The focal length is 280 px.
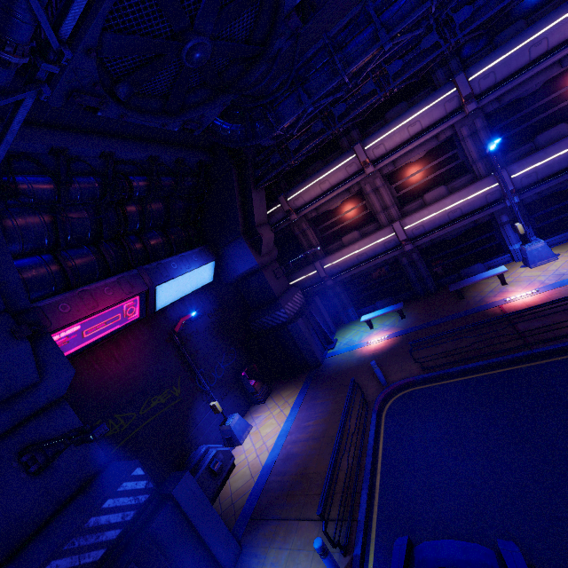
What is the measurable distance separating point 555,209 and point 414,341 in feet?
35.0

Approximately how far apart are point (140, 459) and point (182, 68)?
12.3m

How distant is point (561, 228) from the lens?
549 inches

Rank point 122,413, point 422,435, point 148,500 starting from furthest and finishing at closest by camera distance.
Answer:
point 122,413
point 422,435
point 148,500

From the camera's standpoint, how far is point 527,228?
555 inches

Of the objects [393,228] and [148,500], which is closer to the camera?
[148,500]

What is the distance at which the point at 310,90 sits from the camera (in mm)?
8750

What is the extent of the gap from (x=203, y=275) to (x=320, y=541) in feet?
41.1

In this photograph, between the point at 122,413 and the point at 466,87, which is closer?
the point at 122,413

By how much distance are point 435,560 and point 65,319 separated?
10850 mm

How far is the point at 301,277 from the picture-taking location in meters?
18.6

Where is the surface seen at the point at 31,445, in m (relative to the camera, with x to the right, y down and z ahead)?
(-5.11, 3.26, 5.75)

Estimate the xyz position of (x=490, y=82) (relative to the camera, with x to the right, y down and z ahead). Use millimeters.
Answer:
(8951, -8759, 12320)

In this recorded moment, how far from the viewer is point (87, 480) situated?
648cm

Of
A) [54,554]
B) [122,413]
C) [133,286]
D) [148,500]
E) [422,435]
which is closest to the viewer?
[54,554]

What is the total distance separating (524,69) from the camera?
1203 cm

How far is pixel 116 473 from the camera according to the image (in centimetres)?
681

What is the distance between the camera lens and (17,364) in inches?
227

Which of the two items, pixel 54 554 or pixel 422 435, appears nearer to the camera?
pixel 54 554

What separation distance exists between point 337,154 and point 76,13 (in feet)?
50.4

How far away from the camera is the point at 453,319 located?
1280cm

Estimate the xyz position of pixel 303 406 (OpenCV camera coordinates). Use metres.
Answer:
(0.89, 5.48, 12.67)

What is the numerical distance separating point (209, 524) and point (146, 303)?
26.9 feet
